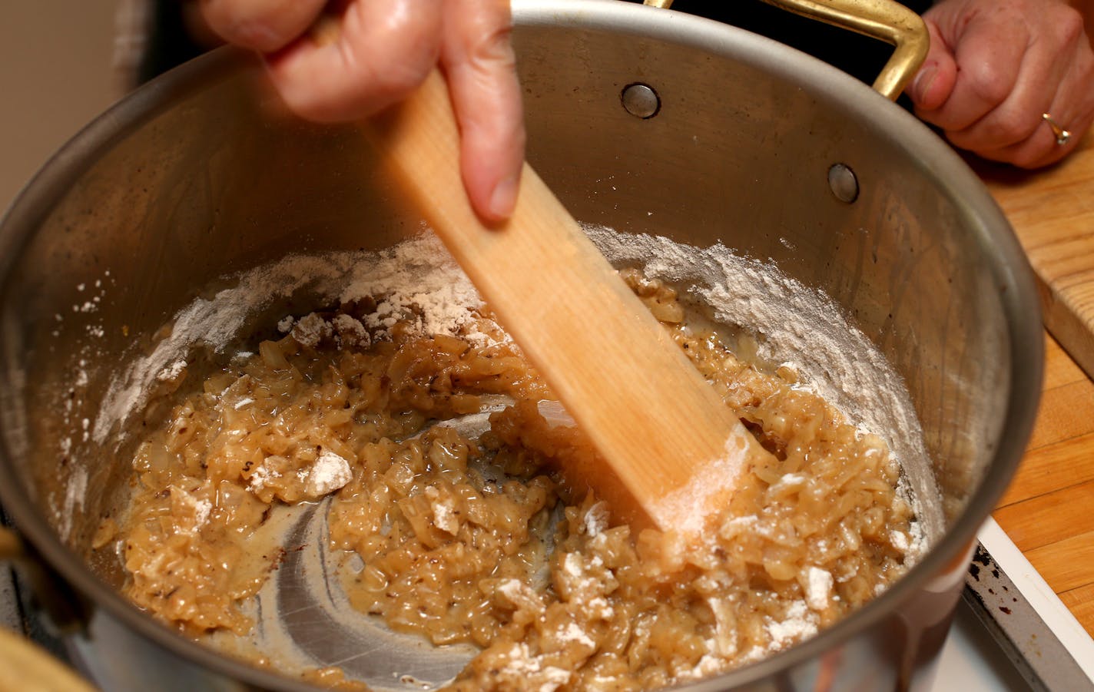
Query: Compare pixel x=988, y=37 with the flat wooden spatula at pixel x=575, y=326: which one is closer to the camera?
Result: The flat wooden spatula at pixel x=575, y=326.
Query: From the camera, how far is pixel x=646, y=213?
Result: 58.0 cm or so.
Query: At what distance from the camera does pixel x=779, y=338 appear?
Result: Approximately 57.1 cm.
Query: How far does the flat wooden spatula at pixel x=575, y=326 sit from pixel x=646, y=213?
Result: roughly 11.7 cm
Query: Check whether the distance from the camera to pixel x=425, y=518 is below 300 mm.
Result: Nope
